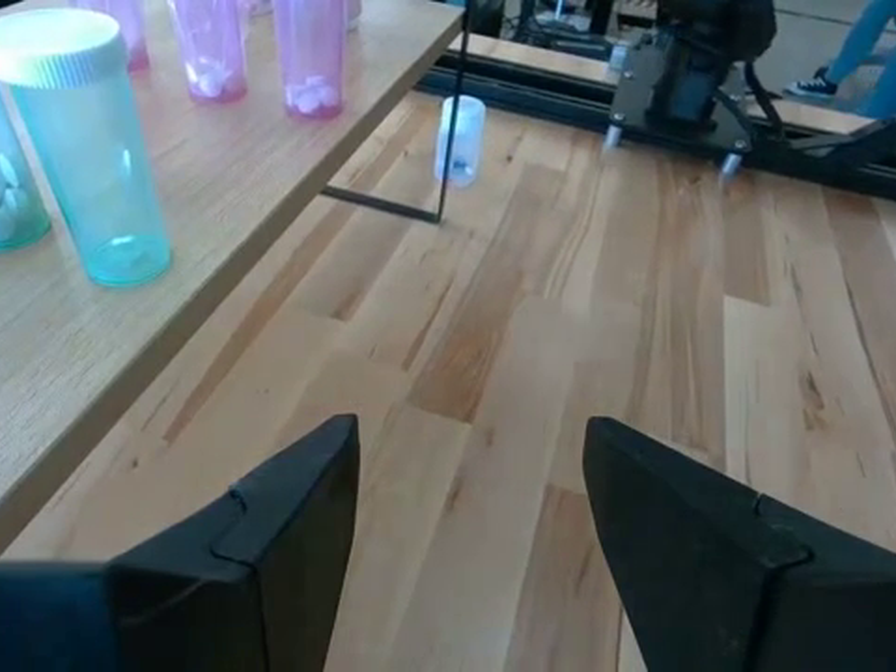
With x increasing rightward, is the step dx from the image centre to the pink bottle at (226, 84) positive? no
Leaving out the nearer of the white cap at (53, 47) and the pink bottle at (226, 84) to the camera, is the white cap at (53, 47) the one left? no
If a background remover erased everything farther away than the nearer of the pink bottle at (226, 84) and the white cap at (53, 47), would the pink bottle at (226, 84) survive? no
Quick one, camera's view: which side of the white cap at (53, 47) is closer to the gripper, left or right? right
